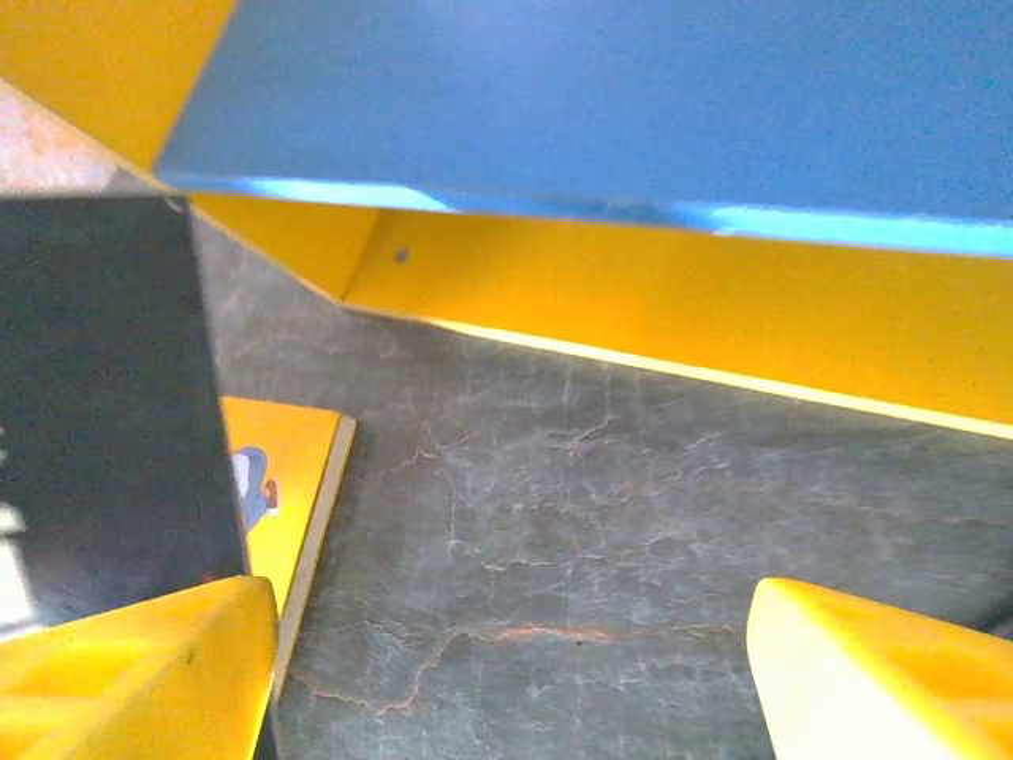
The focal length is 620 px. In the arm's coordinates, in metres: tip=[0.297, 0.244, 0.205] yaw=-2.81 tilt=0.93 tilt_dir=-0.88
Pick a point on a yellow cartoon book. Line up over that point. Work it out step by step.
Yellow cartoon book: at (290, 450)
Where the gripper would land: (712, 621)
Offset right in the picture ≈ -0.218 m
Offset up in the picture ≈ 0.092 m
Picture right, in the arm's axes = (cos(yaw), sin(yaw)) = (cos(-2.81), sin(-2.81)) = (-0.946, -0.326)
Picture up, in the arm's axes = (-sin(yaw), cos(yaw)) = (0.326, -0.946)
Move = offset right × picture right + offset up × picture up = -0.218 × (-0.946, -0.326) + 0.092 × (0.326, -0.946) = (0.236, -0.016) m
Goal = tip + move = (0.297, 0.244) + (0.236, -0.016) = (0.533, 0.228) m
Length of the move = √(0.236² + (-0.016)²) = 0.237 m
Already lined up (within 0.02 m)? 0.237 ≥ 0.02, so no
